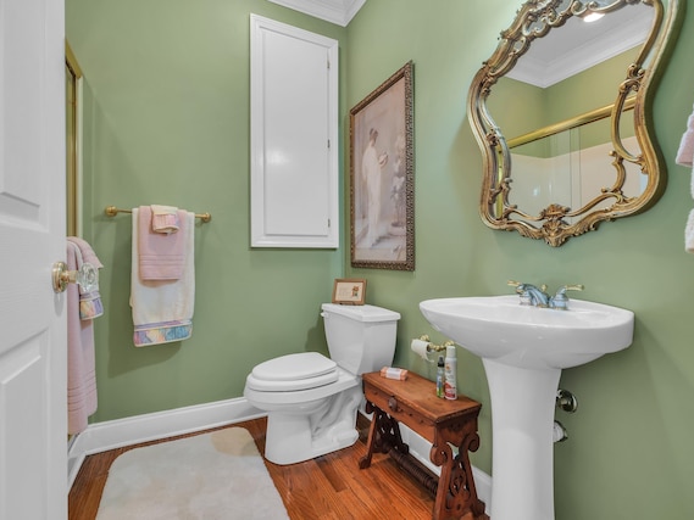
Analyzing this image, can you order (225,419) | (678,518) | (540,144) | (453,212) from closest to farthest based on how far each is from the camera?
(678,518), (540,144), (453,212), (225,419)

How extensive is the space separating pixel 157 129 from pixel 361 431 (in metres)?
2.07

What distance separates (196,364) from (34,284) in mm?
1532

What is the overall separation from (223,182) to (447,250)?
1364 millimetres

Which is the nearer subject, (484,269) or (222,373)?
(484,269)

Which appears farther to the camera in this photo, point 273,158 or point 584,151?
point 273,158

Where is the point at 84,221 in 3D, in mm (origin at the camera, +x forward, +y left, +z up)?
(1659, 1367, 203)

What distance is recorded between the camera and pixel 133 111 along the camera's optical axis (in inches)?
69.5

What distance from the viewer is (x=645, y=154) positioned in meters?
0.92

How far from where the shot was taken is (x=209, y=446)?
172cm

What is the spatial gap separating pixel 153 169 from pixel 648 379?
7.40 ft

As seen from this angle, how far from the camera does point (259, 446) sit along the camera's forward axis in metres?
1.72

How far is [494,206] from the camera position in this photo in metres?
1.32

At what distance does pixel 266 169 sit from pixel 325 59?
92cm

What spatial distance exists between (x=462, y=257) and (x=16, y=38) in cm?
145

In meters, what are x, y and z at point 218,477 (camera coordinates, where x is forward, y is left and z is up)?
(1.46, 0.58, -0.98)

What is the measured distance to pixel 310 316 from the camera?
7.34 feet

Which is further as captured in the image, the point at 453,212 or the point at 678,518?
the point at 453,212

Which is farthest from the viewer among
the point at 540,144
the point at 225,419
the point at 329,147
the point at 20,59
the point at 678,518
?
the point at 329,147

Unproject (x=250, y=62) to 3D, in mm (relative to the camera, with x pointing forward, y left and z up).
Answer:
(2057, 610, 1245)

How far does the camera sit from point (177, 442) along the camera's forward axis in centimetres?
174

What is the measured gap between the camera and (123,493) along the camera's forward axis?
4.45ft

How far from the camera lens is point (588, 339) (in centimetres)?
81
